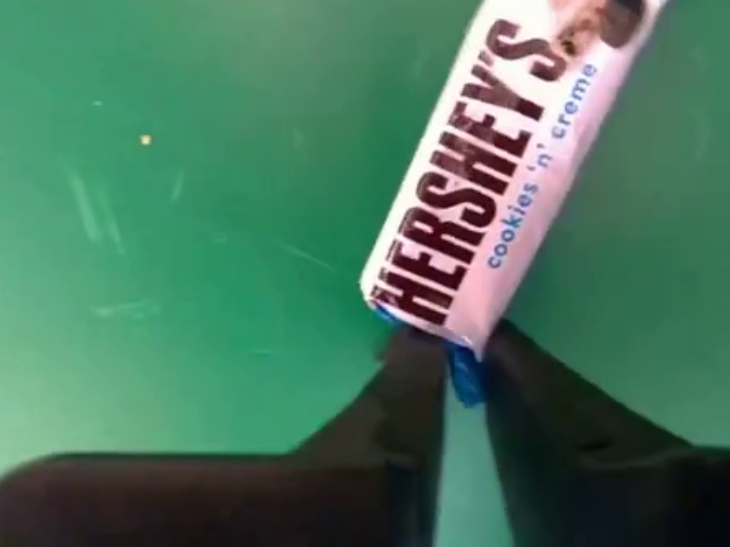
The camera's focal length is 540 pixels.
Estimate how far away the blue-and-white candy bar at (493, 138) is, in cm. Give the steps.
Physical size: about 2.4 cm
Edge pixels: (435, 110), (573, 177)
Apparent size = sqrt((573 - 435)^2 + (177 - 110)^2) = 153 px
Distance from the camera = focal length * physical size / apparent size = 540 * 2.4 / 153 = 8.5 cm
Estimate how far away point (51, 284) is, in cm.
9.5
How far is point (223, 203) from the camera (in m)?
0.092
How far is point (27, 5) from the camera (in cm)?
8.2
